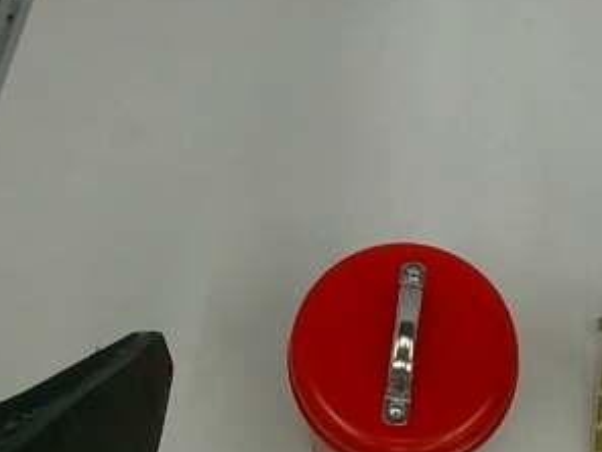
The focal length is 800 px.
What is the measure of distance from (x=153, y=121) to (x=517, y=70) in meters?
0.290

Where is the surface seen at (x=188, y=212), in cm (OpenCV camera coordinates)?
(-8.1, -0.9, 59.0)

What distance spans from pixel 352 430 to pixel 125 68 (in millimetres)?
409

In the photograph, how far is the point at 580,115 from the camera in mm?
605

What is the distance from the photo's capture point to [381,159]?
599 millimetres

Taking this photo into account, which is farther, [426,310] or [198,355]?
[198,355]

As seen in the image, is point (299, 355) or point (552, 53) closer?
point (299, 355)

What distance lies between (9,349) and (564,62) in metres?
0.468

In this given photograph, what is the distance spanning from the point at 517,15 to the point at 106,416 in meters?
0.608

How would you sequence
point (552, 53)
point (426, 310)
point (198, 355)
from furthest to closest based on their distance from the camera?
point (552, 53) > point (198, 355) > point (426, 310)

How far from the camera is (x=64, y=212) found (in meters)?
0.598

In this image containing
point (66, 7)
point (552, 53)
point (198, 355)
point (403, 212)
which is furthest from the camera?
point (66, 7)

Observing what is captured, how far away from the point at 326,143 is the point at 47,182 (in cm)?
20.9

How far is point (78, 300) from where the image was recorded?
0.565m

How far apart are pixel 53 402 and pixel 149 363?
0.034m

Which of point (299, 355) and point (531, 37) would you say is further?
point (531, 37)

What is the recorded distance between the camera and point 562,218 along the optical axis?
0.564m

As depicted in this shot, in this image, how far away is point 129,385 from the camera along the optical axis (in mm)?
131

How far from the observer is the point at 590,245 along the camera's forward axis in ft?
1.815

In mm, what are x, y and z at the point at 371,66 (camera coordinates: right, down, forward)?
(57, -128, 639)

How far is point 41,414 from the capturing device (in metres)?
0.104

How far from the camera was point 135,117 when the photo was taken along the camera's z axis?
0.632 meters

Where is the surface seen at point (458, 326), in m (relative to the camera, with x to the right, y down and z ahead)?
(0.073, 0.047, 0.363)
